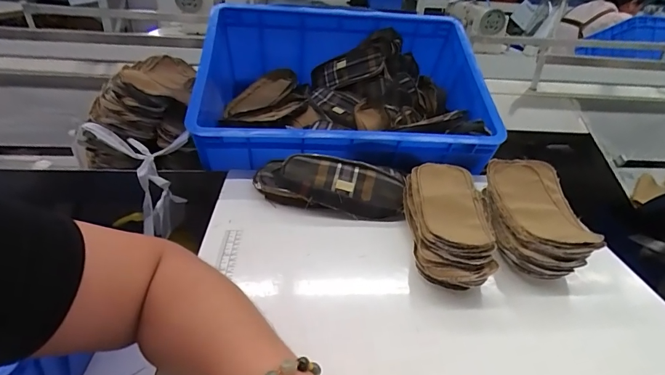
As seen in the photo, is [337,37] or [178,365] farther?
[337,37]

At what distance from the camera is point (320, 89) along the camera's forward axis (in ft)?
2.759

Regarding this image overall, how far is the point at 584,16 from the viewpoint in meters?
2.158

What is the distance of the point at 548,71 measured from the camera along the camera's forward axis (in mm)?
997

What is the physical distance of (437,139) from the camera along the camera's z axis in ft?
2.086

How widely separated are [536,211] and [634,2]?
91.12 inches

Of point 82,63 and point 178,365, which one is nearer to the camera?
point 178,365

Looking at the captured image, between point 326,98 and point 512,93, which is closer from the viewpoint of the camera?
point 326,98

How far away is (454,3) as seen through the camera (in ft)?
6.600

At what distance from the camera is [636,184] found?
83.3 cm

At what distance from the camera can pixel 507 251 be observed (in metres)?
0.463

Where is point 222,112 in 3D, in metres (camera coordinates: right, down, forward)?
(-0.224, -0.152, 0.789)

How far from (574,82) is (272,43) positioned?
0.813 m

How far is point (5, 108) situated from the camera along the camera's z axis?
850 millimetres

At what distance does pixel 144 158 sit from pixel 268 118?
23.3 cm

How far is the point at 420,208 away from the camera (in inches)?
19.85

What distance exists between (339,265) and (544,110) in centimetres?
81.6

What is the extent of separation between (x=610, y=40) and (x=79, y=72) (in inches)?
70.58

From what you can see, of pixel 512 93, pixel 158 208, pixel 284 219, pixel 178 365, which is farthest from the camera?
pixel 512 93

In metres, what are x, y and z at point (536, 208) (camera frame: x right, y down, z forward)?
(0.274, 0.028, 0.520)

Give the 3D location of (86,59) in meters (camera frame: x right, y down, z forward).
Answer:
(-0.571, -0.297, 0.899)

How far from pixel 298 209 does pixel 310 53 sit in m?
0.456

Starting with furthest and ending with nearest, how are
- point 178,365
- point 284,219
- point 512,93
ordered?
point 512,93 > point 284,219 > point 178,365
